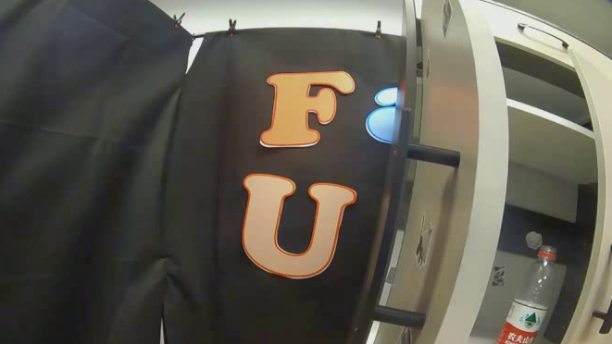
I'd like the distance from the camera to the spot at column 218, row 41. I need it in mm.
~1150 mm

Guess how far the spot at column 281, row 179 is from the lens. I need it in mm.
~893 mm

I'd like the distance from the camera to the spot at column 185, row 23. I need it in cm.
~112.0 cm

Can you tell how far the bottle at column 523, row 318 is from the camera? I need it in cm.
~29.2 cm

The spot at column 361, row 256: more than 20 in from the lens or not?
yes

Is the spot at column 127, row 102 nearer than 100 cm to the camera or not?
yes

